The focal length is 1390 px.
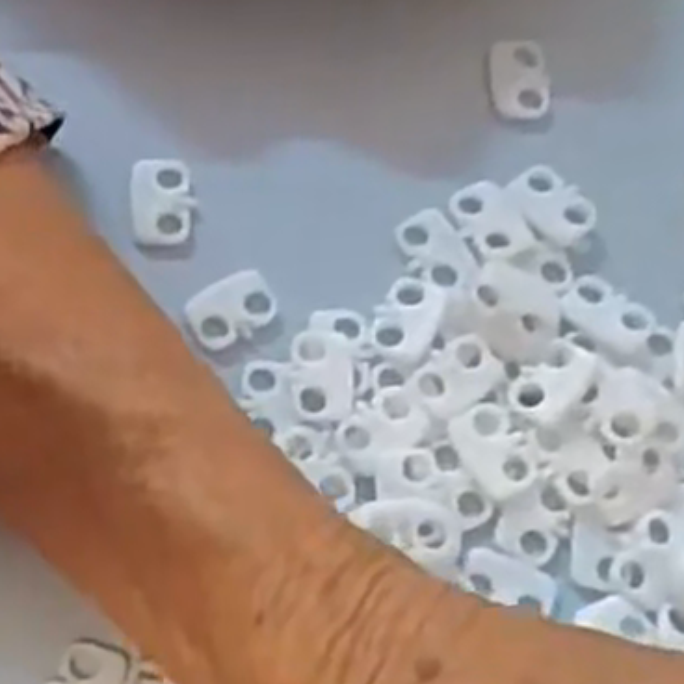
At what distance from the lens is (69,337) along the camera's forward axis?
0.214 m

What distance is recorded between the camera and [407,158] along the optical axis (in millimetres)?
295

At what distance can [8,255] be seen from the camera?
8.52 inches

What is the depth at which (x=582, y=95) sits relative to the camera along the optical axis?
309mm

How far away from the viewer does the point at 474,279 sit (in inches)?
11.26

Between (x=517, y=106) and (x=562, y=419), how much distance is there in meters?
0.071

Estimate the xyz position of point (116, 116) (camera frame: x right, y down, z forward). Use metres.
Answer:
(-0.047, -0.047, 0.287)

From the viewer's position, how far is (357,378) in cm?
27.4

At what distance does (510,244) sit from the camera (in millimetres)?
290

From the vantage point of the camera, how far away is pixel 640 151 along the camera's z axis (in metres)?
0.306

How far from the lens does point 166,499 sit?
20.5 cm

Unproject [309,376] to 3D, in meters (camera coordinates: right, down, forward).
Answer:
(-0.007, 0.007, 0.271)

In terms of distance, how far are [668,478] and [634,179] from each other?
0.066 metres

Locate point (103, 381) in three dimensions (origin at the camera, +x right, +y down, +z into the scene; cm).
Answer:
(-3.6, 0.6, 21.0)

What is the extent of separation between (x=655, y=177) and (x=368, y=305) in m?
0.069

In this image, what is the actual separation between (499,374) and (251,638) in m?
0.099

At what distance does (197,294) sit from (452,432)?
5.6 centimetres
